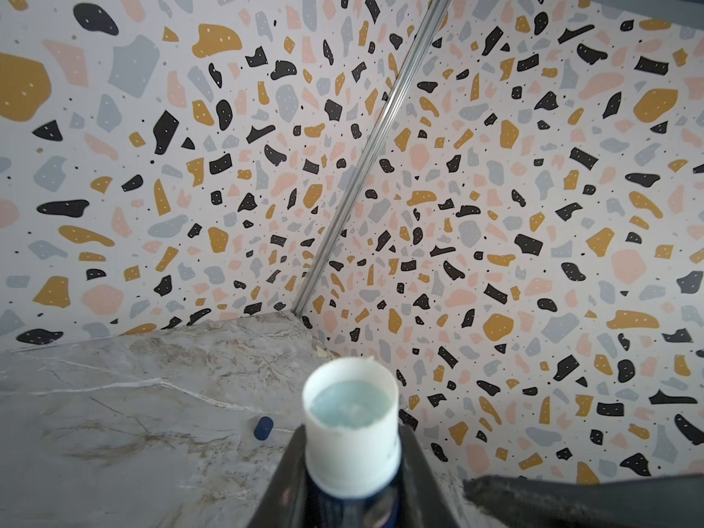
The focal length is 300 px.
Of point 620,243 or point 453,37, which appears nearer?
point 620,243

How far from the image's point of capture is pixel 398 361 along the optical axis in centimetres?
77.8

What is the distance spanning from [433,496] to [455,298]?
0.701 meters

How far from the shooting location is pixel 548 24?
25.65 inches

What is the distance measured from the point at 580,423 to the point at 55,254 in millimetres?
956

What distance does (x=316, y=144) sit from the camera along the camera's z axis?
680 millimetres

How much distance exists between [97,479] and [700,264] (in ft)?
3.183

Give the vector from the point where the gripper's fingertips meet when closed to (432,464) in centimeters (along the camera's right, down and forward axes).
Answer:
(18.3, 37.5, 56.0)

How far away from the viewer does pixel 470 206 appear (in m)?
0.714

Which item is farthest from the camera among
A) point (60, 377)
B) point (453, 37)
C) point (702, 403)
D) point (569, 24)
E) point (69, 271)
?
point (453, 37)

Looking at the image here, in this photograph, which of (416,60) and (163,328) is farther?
(416,60)

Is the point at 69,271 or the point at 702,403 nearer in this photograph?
the point at 69,271

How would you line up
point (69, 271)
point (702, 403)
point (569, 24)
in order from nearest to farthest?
point (69, 271) → point (702, 403) → point (569, 24)

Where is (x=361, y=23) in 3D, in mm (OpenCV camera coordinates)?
(21, -451, 617)

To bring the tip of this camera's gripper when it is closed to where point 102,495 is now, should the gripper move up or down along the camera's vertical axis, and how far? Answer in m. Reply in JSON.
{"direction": "down", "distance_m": 0.191}

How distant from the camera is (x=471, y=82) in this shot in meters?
0.715

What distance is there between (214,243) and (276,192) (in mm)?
167

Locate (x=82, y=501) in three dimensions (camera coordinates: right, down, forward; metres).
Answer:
(-0.295, 0.244, 0.317)

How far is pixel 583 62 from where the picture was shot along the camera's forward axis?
2.043 ft

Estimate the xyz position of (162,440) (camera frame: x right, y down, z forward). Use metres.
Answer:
(-0.266, 0.232, 0.408)

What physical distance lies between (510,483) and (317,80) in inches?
26.02

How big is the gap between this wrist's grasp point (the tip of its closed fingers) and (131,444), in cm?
45.0

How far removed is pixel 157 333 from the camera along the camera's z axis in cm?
57.3

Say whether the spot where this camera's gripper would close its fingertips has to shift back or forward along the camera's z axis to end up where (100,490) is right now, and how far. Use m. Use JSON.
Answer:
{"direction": "forward", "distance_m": 0.240}

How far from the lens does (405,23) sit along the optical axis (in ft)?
2.304

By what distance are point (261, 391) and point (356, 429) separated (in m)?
0.575

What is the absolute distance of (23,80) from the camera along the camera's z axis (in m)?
0.334
